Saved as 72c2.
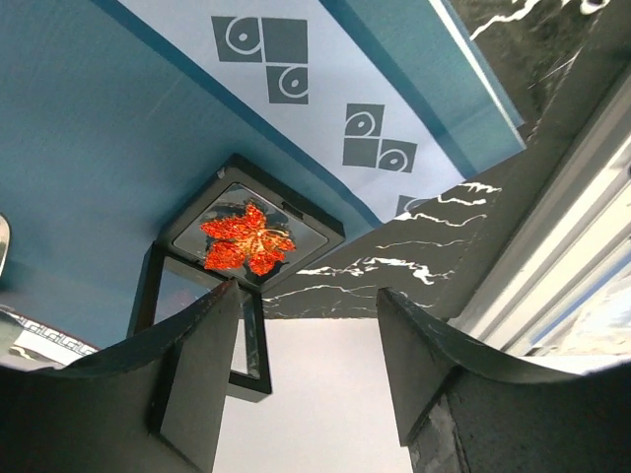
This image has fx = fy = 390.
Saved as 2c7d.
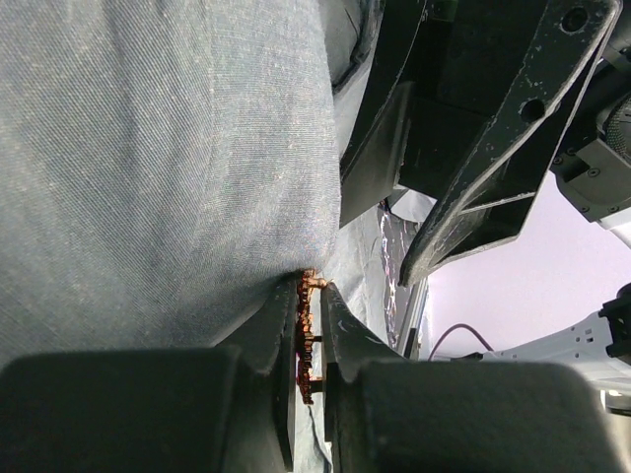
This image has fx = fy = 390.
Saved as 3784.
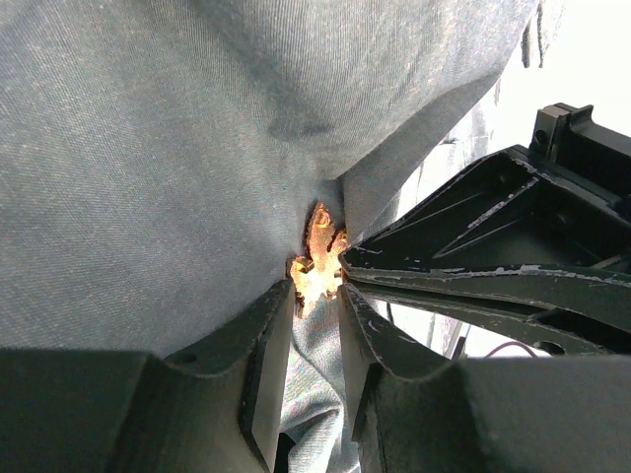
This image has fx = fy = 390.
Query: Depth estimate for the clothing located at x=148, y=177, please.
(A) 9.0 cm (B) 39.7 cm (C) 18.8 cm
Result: A
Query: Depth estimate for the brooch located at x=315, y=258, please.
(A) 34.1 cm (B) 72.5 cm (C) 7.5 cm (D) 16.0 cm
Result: D
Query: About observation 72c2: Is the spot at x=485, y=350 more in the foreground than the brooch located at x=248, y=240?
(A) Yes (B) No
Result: A
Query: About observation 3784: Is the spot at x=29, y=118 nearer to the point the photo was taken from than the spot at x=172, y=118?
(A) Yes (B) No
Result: A
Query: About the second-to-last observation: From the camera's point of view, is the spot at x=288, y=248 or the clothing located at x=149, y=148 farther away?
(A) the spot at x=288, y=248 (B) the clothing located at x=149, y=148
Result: A
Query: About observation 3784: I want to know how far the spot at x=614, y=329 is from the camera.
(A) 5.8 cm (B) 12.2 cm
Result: B
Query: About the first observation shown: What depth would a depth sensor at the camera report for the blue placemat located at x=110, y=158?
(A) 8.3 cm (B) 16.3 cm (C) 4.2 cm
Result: B
